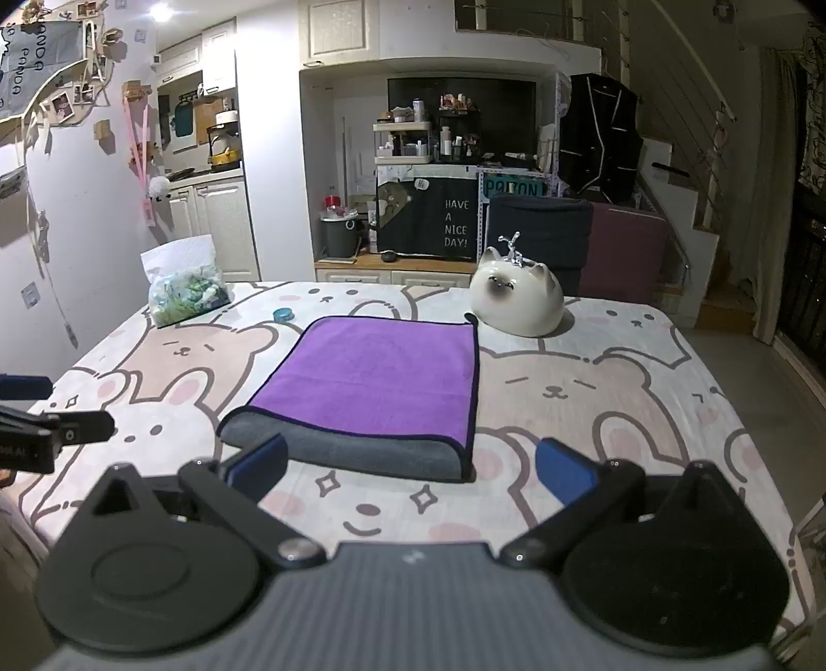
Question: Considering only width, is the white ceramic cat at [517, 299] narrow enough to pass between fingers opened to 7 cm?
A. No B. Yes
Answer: A

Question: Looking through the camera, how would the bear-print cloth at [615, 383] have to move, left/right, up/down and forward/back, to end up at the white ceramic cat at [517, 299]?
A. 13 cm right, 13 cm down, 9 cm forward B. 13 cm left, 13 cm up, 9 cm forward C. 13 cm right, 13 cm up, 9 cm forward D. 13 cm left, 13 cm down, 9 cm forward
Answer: B

